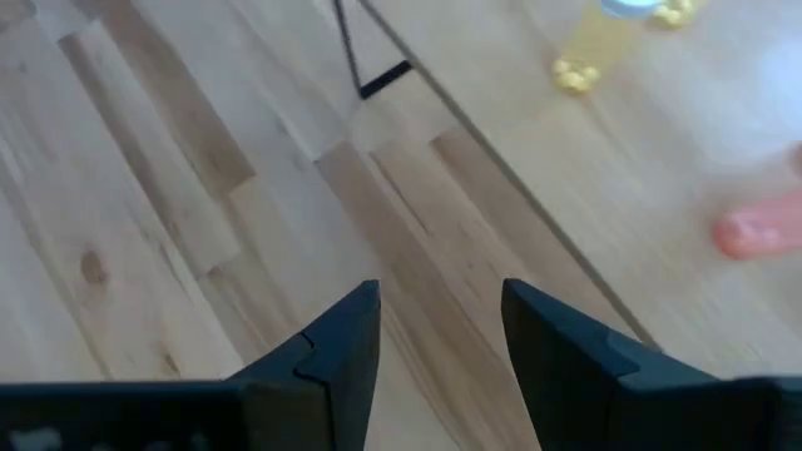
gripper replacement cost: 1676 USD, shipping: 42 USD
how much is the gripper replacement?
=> 1676 USD
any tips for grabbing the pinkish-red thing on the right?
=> It's blurry and cut off by the frame edge, so move the camera to see all of it first, then close the jaws gently.
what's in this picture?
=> Two dark gripper jaws over a light wood-plank surface, with a thin dark seam, a black angled line marking, and some blurry yellowish and pinkish-red objects on the right.
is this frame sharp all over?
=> No, the objects on the right are noticeably blurry.
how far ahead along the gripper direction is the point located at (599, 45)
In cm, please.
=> 10.6
